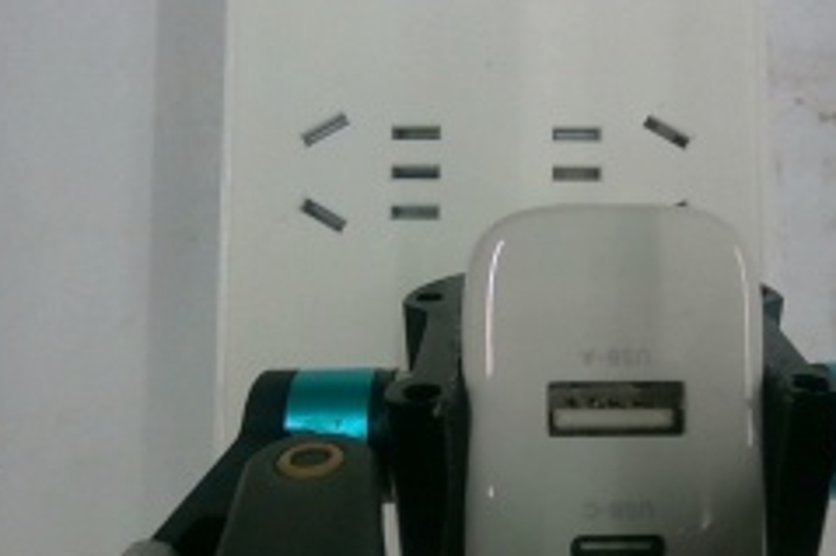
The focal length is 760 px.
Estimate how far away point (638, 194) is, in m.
0.118
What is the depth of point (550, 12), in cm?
12.0
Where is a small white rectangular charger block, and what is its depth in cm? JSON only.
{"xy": [610, 463], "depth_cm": 8.8}
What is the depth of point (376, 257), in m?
0.117
